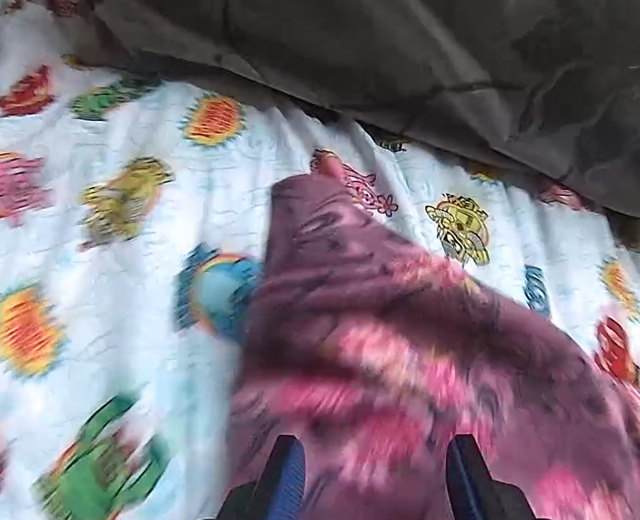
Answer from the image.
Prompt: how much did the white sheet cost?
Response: i can't tell what it cost from a photo.

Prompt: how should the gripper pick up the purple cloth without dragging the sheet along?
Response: pinch a raised fold of the purple cloth and lift it gently straight up.

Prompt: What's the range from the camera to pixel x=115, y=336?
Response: About 155 mm.

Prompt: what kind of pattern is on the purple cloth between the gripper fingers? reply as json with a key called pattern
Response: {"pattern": "pink floral"}

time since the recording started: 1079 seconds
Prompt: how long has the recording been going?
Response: 1079 seconds

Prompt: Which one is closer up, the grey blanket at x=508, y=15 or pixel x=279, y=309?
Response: Pixel x=279, y=309.

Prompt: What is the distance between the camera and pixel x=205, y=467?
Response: About 137 mm.

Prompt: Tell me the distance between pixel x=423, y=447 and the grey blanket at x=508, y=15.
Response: About 224 mm.

